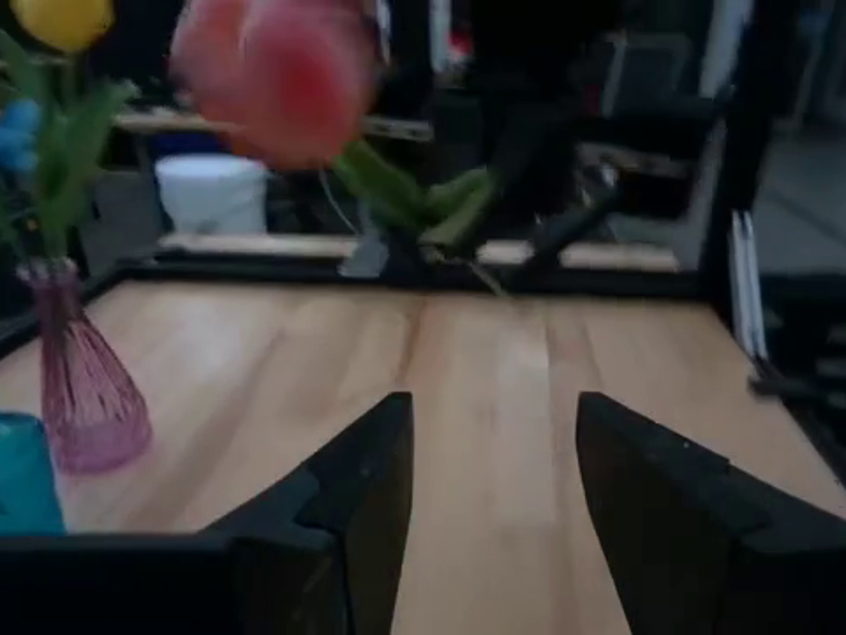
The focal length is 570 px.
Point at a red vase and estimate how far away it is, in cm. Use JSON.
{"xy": [94, 404], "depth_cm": 40.7}
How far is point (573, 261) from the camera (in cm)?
75.5
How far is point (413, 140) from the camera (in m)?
0.28
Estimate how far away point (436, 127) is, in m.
0.28
